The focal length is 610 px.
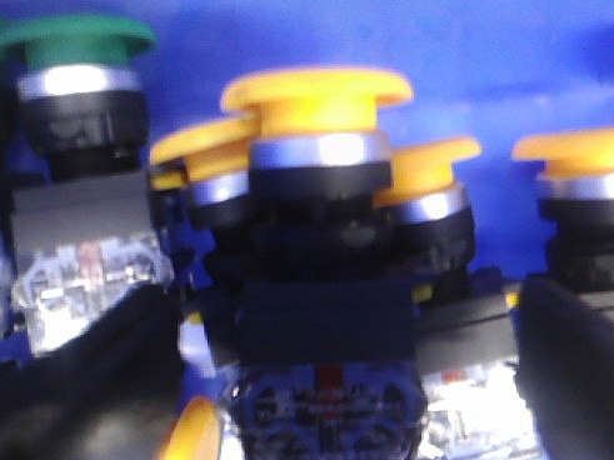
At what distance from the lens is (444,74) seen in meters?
0.170

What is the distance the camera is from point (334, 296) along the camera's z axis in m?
0.116

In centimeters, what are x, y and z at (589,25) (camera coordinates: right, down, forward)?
(8.0, -5.7, 16.6)

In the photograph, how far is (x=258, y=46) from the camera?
6.79 inches

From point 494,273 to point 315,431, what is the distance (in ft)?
0.209

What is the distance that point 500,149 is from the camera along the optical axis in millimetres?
168

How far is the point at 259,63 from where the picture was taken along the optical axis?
0.173 m

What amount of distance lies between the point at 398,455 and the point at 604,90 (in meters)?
0.115

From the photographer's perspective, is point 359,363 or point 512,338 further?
point 512,338

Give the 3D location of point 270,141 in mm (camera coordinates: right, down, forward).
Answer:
(-7, -17, 118)

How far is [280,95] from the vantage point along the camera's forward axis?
113 millimetres

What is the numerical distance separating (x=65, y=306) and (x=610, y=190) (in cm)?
12.9

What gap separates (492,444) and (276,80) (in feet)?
0.323

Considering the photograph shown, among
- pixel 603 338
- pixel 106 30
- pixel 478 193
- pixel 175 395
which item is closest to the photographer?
pixel 603 338

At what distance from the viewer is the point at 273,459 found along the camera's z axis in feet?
0.389

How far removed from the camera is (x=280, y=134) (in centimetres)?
11.7

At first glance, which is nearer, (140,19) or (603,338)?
(603,338)

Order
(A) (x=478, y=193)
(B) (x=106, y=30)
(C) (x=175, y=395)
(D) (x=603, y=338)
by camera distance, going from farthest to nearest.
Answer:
(A) (x=478, y=193)
(B) (x=106, y=30)
(C) (x=175, y=395)
(D) (x=603, y=338)

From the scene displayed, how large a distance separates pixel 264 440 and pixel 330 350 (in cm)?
2.1

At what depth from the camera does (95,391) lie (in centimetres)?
8.5

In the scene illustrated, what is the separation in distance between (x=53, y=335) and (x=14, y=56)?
0.067m

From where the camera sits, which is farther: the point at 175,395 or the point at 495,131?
the point at 495,131

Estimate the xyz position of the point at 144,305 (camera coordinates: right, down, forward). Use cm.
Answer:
(-2.7, 1.2, 10.4)
